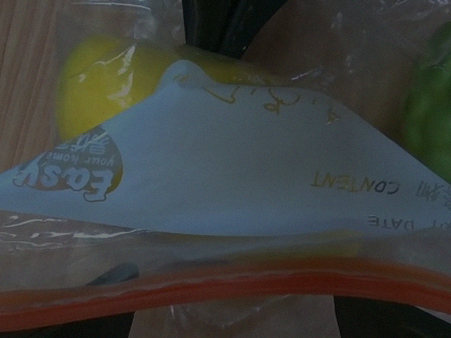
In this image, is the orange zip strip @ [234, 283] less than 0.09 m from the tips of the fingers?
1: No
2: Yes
2: Yes
